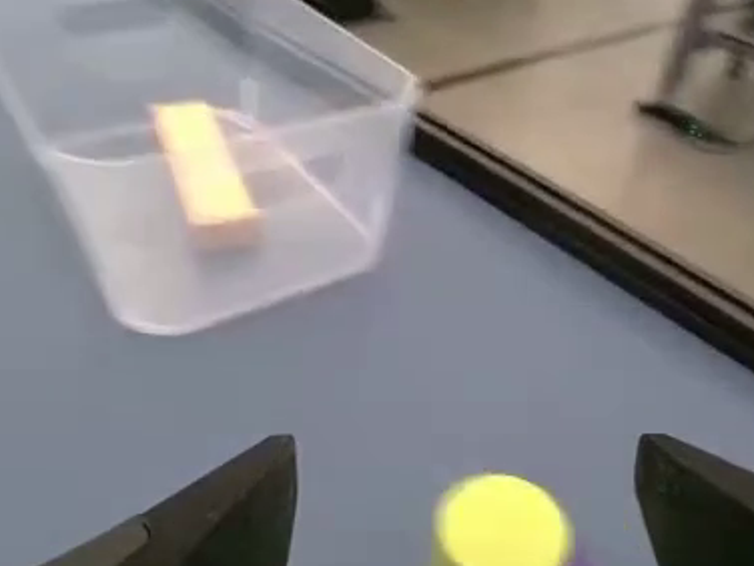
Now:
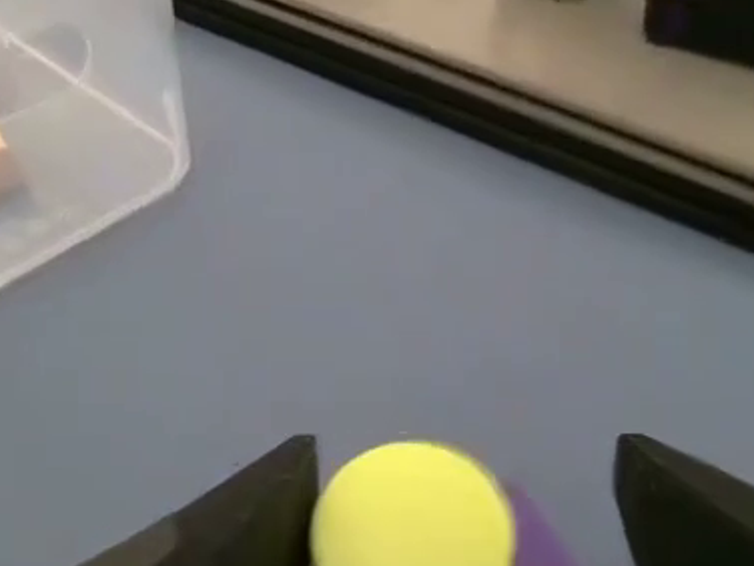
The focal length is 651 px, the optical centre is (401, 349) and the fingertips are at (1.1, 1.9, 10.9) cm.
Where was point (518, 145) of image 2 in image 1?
[638, 288]
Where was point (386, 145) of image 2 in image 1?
[534, 270]
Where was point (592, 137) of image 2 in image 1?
[701, 293]
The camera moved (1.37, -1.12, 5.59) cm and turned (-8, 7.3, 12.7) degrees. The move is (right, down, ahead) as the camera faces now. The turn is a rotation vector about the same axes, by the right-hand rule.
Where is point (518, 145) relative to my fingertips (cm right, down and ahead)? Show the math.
In image 1: (638, 288)
Lens distortion: small, but the point shifts too little to triangulate reliably
Depth by eye ≈ 23.8 cm
Right of the camera = (x − centre x) × depth ÷ focal length = (518 − 401) × 23.8 ÷ 651 = 4.3 cm
Down from the camera = (y − centre y) × depth ÷ focal length = (145 − 349) × 23.8 ÷ 651 = -7.5 cm
Offset = (right, down, depth) − fingertips = (4.3, -7.5, 23.8) − (1.1, 1.9, 10.9) = (3.2, -9.4, 12.9) cm
Would closing now pinch that exact spot? no
